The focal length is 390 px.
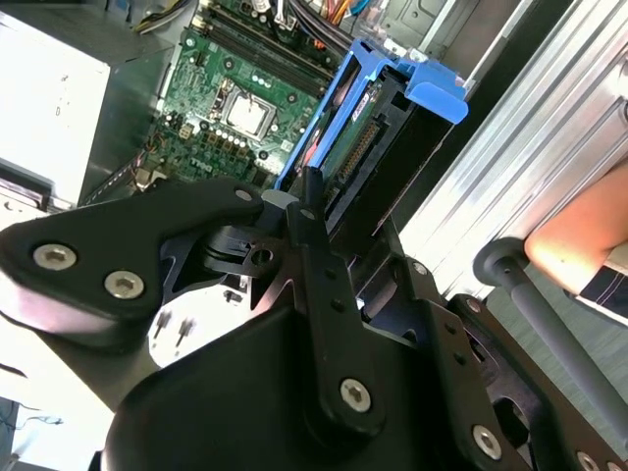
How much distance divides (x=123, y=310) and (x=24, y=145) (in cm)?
33.0

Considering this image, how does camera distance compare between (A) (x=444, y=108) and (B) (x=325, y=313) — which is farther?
(A) (x=444, y=108)

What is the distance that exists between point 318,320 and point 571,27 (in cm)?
48.3

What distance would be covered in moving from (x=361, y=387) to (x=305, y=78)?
39.1cm

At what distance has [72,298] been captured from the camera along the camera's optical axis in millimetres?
61

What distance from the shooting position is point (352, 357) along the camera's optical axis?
0.238 ft

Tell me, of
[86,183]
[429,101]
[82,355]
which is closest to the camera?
[82,355]

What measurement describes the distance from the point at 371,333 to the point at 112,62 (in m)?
0.295

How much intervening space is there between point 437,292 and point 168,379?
82mm

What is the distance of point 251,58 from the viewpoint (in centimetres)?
39.9

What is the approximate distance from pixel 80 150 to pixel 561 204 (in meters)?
0.551

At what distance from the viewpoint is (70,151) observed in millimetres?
313

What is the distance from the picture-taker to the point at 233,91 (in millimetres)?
419

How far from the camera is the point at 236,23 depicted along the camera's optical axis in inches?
14.85

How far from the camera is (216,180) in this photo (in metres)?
0.111

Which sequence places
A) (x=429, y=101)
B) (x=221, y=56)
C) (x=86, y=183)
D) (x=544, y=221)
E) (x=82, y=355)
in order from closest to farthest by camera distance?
(x=82, y=355) < (x=429, y=101) < (x=86, y=183) < (x=221, y=56) < (x=544, y=221)

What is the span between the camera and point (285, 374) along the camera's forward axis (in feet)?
0.233

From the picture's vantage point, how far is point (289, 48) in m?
0.377

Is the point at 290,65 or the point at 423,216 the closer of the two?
the point at 290,65

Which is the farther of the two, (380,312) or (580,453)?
(380,312)

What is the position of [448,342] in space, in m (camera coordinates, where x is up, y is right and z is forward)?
(-0.025, 0.031, 0.090)

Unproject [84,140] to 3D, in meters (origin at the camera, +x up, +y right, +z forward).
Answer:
(0.074, -0.183, 0.308)

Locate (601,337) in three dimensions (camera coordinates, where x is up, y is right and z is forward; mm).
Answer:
(-492, 1364, 1819)
